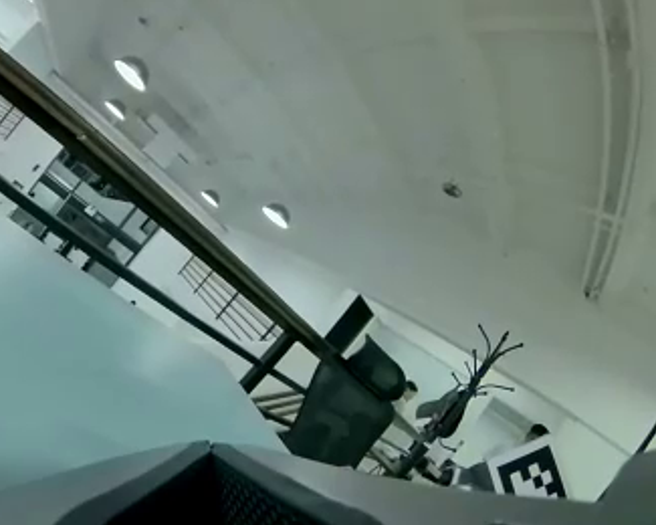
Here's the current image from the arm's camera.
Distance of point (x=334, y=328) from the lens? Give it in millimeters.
Roughly 5514 millimeters.

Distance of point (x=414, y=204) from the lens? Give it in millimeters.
Roughly 4406 millimeters.

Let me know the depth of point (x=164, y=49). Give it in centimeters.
Roughly 372.4 centimeters.

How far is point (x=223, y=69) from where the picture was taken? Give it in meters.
Roughly 3.859 meters.

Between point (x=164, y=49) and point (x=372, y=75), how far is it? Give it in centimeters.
Roughly 318.0 centimeters.

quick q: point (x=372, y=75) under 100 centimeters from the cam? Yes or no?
No.

